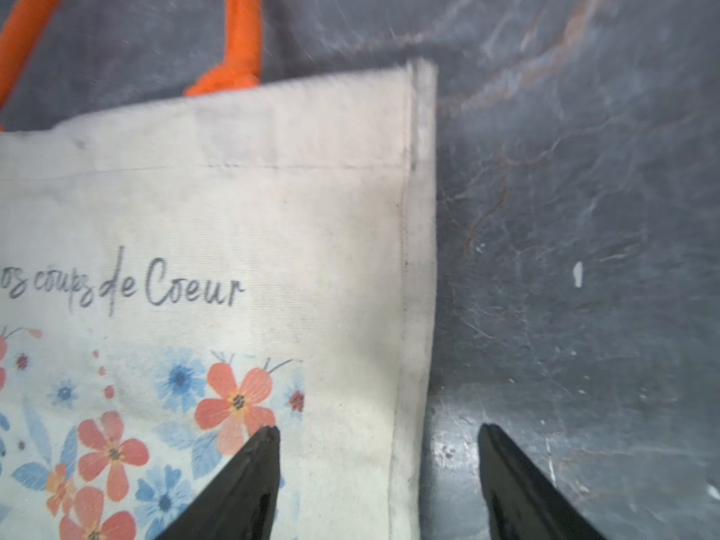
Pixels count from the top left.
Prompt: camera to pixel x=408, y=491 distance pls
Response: about 12.3 cm

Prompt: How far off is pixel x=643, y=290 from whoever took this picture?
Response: about 10.2 cm

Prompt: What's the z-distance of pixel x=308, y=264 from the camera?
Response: about 12.7 cm

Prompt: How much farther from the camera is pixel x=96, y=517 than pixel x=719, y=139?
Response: about 7.3 cm

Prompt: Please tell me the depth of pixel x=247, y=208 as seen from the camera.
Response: about 13.0 cm

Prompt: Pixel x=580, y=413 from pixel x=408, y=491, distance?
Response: about 7.4 cm

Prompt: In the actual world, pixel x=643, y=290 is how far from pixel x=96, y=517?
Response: about 27.2 cm

